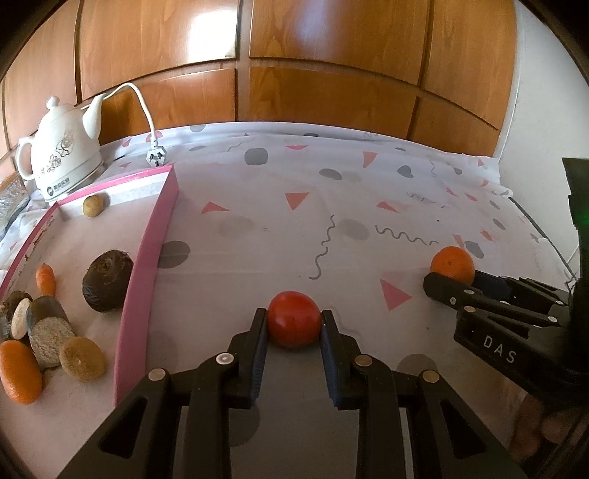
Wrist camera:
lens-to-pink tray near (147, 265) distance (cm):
11.6
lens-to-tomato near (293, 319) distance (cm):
10.4
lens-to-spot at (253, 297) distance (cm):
13.5
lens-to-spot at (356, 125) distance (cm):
40.9
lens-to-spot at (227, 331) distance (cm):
11.6
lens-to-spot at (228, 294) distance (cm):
13.4
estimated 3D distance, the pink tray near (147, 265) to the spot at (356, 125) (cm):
46.4
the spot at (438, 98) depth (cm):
35.6
